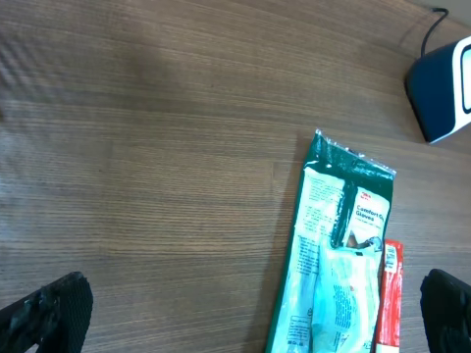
Lateral offset, tool tip to the scanner in millimetres?
Answer: 243 millimeters right
Measured only along the gripper's pointing direction, how far away from the fingertips is the scanner in millimetres?
Answer: 333 millimeters
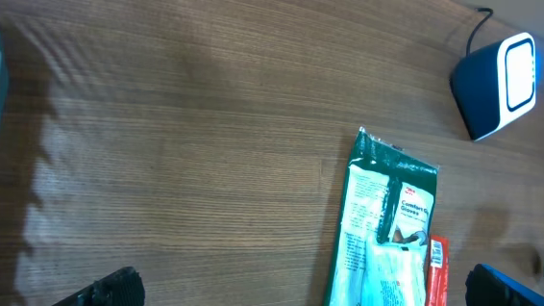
Lateral offset, tool tip to the green packet in millimetres?
Answer: 84 millimeters right
Measured only along the gripper's pointing direction, how far away from the fingertips is the green packet in millimetres?
Answer: 183 millimeters
